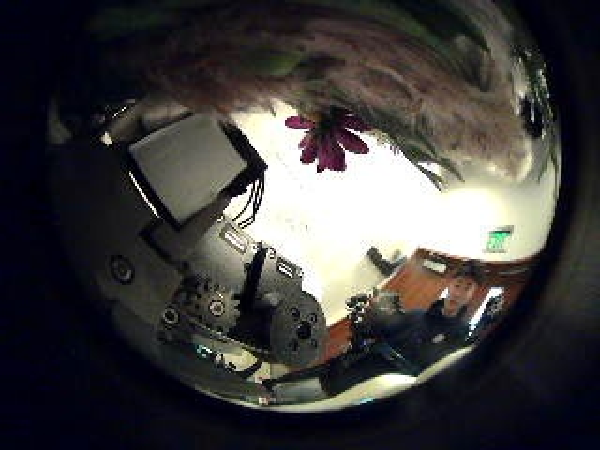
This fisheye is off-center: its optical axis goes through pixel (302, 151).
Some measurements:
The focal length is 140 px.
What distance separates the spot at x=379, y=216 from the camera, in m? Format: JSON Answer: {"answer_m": 1.181}
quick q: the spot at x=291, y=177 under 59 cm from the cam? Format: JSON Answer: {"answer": false}
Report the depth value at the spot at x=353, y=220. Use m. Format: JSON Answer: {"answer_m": 1.141}
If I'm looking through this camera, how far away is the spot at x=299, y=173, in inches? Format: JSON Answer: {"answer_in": 46.5}
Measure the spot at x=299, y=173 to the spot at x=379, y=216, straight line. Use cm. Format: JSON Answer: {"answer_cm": 88.2}
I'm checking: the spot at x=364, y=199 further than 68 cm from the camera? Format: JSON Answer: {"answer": true}
